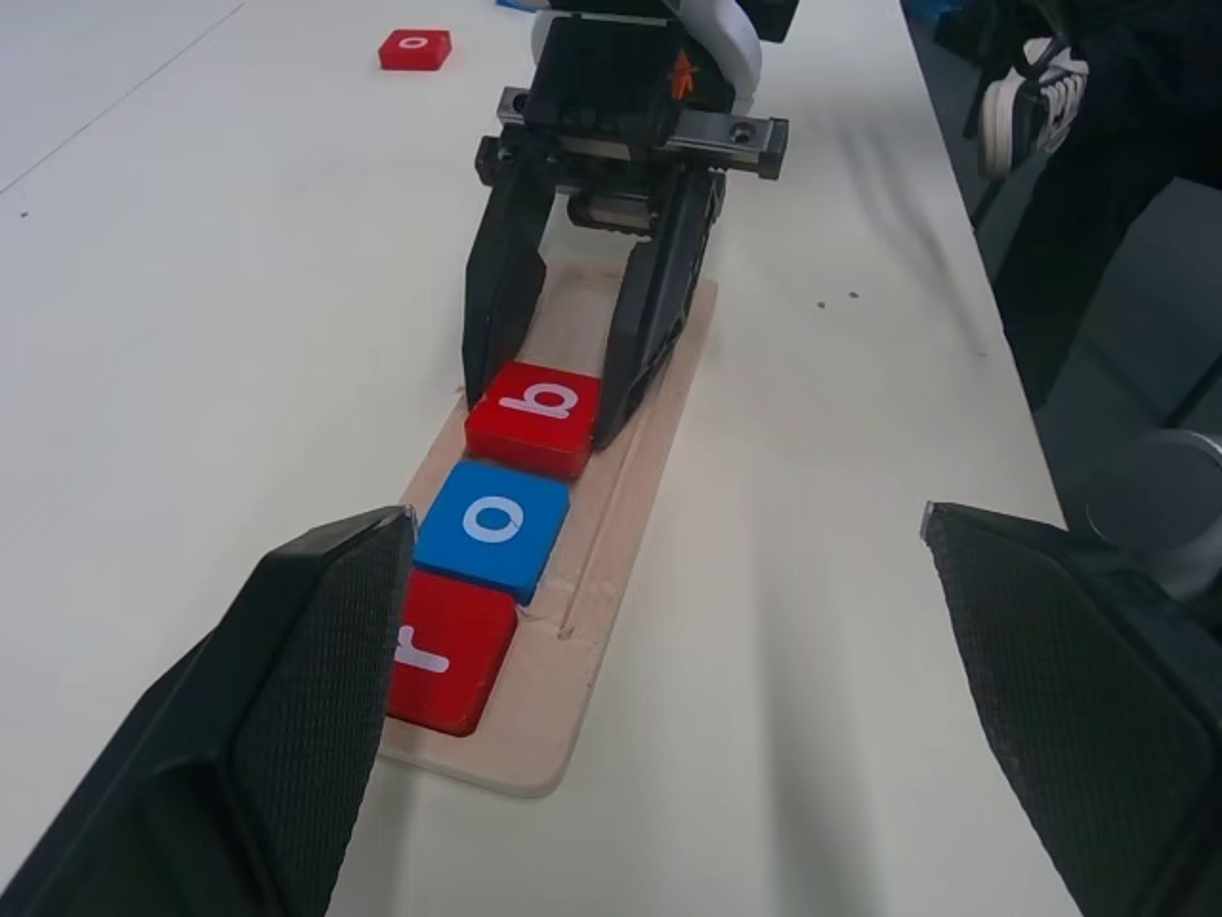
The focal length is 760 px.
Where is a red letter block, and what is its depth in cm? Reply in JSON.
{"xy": [531, 421], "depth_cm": 19.3}
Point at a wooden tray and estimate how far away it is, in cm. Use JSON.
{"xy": [520, 749], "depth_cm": 14.7}
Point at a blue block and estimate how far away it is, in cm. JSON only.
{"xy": [489, 530], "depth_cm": 17.4}
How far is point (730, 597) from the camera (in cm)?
17.7
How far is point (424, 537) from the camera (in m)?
0.173
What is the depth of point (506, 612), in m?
0.161
